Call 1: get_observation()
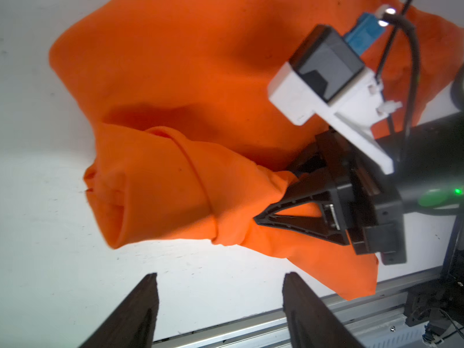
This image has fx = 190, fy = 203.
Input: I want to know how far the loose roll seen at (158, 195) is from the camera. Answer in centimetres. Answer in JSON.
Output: {"estimate_cm": 10.2}
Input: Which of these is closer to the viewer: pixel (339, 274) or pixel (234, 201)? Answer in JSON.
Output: {"estimate": "pixel (234, 201)"}
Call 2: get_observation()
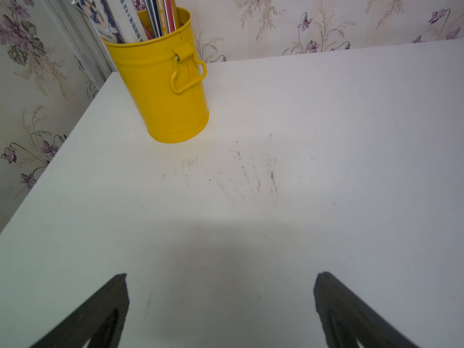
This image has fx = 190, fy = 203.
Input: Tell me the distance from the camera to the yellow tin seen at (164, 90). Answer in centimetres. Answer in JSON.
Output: {"estimate_cm": 20.6}
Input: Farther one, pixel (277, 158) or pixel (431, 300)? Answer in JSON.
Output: {"estimate": "pixel (277, 158)"}
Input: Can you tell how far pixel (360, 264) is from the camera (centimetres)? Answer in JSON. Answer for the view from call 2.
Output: {"estimate_cm": 15.6}
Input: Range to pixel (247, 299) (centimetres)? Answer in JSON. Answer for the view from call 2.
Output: {"estimate_cm": 14.8}
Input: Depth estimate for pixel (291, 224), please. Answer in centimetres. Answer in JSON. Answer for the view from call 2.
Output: {"estimate_cm": 17.9}
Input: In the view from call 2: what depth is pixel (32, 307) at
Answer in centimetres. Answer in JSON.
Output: {"estimate_cm": 15.7}
